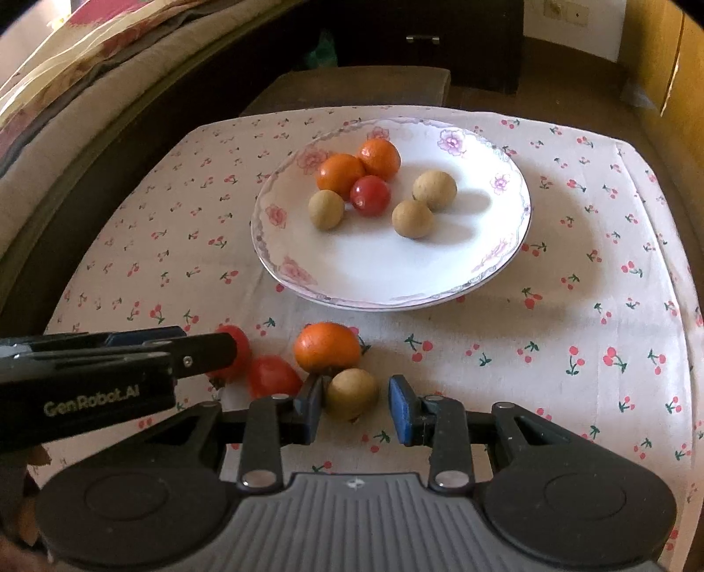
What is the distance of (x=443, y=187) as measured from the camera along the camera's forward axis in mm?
205

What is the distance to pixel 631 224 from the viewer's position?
0.19 meters

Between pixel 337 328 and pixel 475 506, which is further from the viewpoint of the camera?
pixel 337 328

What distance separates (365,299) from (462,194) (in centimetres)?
11.5

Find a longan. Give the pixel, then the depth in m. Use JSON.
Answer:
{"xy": [352, 393], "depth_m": 0.134}

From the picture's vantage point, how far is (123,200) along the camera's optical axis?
34.3 cm

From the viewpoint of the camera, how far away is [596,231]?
0.641 ft

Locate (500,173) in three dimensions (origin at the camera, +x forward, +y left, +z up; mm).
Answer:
(204, -103, 94)

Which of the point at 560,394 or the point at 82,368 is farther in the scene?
the point at 560,394

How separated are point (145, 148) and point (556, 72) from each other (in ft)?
4.33

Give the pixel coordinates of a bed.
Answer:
(66, 66)

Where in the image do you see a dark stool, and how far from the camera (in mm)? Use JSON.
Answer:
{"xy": [352, 86], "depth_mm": 374}

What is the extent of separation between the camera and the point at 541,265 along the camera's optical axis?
7.57 inches

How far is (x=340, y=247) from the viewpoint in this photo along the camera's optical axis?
22.1 cm

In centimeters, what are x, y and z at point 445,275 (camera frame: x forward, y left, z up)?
(19.1, -5.4, 1.8)

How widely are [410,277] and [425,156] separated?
0.12m

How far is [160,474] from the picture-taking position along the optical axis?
0.167ft

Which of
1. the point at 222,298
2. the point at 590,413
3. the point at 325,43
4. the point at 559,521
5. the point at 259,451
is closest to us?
the point at 559,521

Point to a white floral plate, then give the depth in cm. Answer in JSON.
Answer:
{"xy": [396, 273], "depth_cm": 20.3}

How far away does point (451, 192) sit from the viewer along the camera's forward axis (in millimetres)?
207
